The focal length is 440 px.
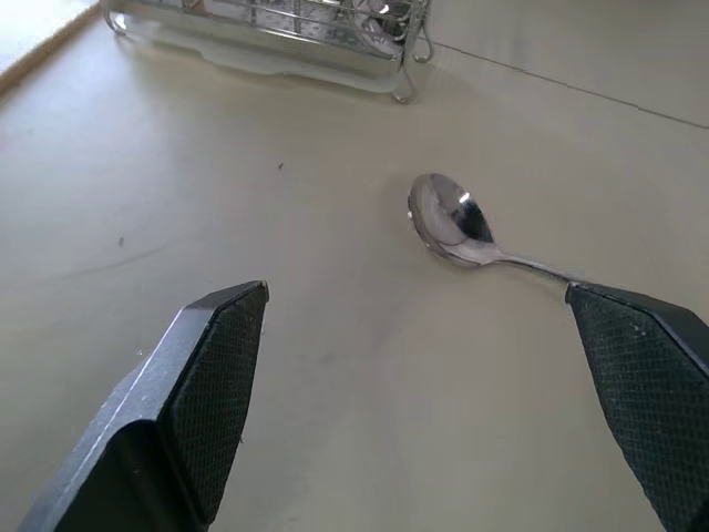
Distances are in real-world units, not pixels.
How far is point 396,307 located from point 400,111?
0.142m

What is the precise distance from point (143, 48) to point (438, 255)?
0.245 m

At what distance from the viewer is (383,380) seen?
16.0cm

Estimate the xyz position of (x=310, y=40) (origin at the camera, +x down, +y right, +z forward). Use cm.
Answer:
(-13.7, -2.4, 26.4)

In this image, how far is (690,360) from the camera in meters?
0.065

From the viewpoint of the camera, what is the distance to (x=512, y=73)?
1.018ft

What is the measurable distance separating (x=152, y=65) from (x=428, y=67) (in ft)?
0.600

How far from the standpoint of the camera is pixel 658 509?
0.070m

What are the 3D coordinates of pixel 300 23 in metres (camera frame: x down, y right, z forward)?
(-0.150, -0.031, 0.270)

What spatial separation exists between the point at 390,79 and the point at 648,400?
0.813 feet

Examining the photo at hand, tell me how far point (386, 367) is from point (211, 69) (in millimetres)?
227

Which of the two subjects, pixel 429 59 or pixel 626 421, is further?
pixel 429 59

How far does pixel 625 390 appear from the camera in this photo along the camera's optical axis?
3.14 inches

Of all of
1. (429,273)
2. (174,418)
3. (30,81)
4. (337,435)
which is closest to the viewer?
(174,418)

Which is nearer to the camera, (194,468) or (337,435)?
(194,468)

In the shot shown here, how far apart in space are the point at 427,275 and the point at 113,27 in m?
0.272

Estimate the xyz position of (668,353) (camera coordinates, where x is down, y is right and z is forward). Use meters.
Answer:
(0.014, 0.051, 0.069)

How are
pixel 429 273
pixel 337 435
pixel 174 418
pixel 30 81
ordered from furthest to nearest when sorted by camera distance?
pixel 30 81
pixel 429 273
pixel 337 435
pixel 174 418

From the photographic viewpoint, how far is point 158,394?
6.0 cm

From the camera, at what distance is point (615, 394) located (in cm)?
8.2

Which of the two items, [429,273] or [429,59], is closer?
[429,273]

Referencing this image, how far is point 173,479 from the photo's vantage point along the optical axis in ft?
0.201

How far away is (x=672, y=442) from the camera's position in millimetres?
67
